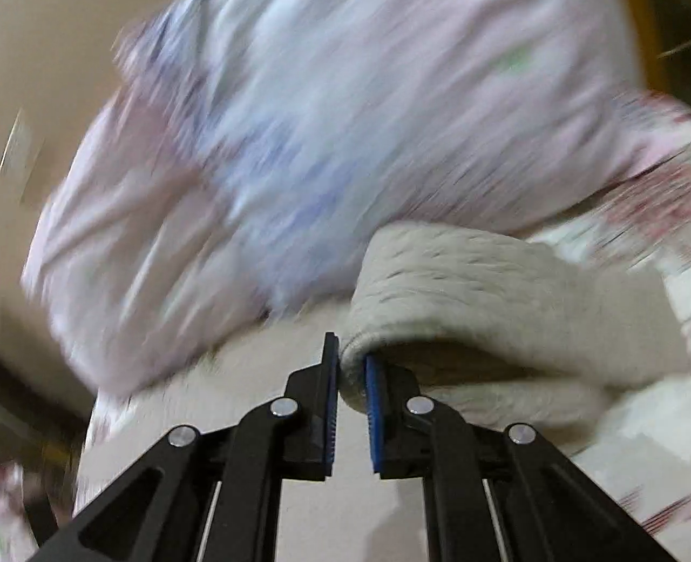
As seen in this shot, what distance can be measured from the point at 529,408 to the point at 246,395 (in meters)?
0.280

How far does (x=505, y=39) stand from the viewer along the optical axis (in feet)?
0.514

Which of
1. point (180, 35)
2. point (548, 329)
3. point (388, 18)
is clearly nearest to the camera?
point (548, 329)

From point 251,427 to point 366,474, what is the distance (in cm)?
15.9

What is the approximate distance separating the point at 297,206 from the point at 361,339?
181 mm

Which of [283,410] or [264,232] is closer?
[283,410]

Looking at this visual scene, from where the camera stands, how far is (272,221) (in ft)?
0.908

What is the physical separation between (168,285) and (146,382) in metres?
0.223

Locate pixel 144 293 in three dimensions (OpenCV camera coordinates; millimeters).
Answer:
(-235, 18, 335)

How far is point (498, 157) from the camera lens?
0.193m

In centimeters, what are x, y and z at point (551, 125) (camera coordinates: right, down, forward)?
(13.8, -10.2, 17.1)

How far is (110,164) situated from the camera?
0.273 metres

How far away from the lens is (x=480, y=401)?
0.113 meters

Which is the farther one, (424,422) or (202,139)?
(202,139)

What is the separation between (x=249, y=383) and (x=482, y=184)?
0.286m

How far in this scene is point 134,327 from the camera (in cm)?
35.6

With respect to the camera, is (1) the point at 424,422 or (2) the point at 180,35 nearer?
(1) the point at 424,422

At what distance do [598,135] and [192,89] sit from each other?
34.6cm

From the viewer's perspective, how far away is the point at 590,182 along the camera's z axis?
0.189 metres

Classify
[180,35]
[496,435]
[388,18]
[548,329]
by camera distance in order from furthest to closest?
[180,35]
[388,18]
[548,329]
[496,435]

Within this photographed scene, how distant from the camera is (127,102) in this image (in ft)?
0.816

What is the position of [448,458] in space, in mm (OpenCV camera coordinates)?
(21, 38, 60)

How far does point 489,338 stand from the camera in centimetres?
10.3
